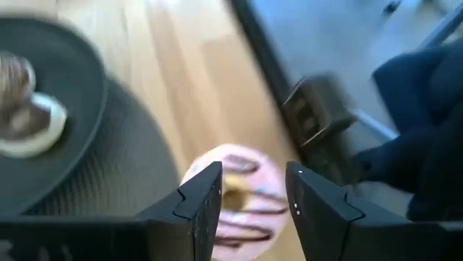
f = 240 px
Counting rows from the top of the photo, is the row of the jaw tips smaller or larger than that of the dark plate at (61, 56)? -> larger
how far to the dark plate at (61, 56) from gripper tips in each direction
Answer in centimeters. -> 17.8 to the left / 4.8 up / 14.0 forward
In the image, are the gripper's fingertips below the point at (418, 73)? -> yes
